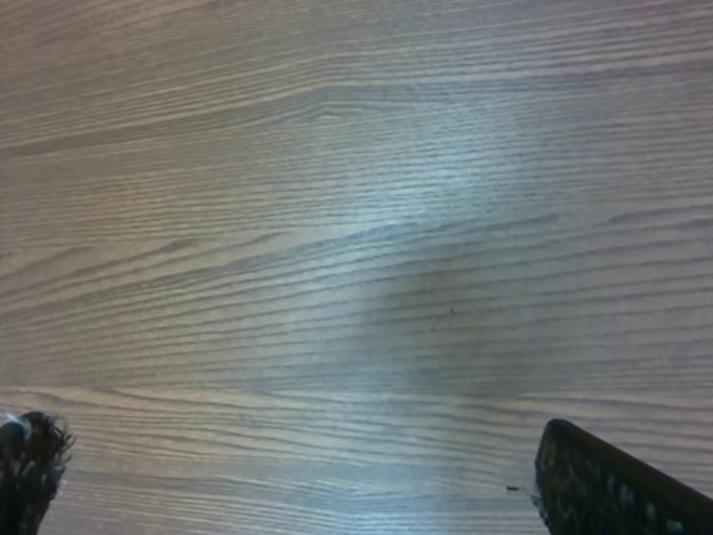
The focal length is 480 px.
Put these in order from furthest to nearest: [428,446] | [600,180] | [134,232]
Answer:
[134,232]
[428,446]
[600,180]

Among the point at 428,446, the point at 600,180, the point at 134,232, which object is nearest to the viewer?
the point at 600,180

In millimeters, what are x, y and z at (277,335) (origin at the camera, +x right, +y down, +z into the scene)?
(-60, 51, 359)

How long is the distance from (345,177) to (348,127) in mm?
36

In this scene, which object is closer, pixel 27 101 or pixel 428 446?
pixel 428 446

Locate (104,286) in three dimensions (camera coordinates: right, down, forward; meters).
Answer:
(-0.208, 0.015, 0.379)

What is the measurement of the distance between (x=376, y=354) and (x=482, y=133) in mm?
168

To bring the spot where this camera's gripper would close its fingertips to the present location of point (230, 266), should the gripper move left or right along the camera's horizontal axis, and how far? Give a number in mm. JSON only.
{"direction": "left", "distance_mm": 86}

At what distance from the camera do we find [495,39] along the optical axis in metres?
0.327

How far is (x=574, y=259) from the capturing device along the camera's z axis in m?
0.328

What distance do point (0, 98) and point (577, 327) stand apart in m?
0.491

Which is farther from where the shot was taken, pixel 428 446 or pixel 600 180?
pixel 428 446

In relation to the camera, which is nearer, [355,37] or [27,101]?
[355,37]

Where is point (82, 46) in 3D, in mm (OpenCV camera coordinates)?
(-225, -181, 371)

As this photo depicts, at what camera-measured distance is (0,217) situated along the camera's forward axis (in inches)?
15.39

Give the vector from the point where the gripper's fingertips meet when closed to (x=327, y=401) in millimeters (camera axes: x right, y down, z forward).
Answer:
(-12, 65, 262)

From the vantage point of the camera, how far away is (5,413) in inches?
15.77

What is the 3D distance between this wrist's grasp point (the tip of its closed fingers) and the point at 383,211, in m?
0.261

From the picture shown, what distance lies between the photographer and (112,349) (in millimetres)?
381

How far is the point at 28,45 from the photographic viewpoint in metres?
0.378

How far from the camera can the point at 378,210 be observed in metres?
0.344

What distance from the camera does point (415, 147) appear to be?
0.338 meters

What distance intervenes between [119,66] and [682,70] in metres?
0.393

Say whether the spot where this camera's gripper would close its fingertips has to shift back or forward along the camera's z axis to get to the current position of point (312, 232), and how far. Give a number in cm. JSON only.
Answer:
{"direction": "forward", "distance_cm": 25.7}

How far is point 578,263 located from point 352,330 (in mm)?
156

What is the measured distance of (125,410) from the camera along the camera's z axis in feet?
1.253

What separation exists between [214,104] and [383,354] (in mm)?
225
